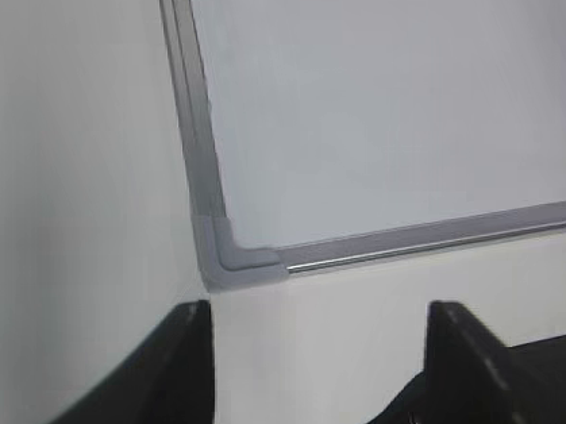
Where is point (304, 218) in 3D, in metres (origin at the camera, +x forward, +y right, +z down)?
(0.392, 0.013, 0.004)

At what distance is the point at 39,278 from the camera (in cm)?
37.6

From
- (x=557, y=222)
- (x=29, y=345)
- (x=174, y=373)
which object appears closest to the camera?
(x=174, y=373)

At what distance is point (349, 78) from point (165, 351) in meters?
0.339

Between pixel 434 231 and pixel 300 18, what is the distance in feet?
0.524

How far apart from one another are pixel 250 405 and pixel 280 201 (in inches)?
4.52

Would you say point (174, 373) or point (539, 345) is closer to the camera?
point (174, 373)

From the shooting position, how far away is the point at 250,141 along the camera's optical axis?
15.75 inches

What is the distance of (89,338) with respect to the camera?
0.371m

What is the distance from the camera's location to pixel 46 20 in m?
0.410

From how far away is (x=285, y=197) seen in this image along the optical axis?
1.293ft

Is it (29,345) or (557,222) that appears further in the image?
(557,222)

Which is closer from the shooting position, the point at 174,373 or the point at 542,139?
the point at 174,373

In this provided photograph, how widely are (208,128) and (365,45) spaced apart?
0.379ft

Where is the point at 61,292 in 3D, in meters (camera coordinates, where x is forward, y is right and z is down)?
(0.375, -0.122, 0.044)

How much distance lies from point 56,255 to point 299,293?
13.9cm

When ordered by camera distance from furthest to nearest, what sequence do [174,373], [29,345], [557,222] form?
1. [557,222]
2. [29,345]
3. [174,373]

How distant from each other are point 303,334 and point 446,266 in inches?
3.77

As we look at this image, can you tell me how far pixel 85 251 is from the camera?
0.381 metres

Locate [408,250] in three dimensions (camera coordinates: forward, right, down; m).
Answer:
(0.393, 0.074, 0.023)

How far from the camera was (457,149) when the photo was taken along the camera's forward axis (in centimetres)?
41.2

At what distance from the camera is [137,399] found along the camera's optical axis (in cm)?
8.7

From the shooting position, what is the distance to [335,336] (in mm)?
385
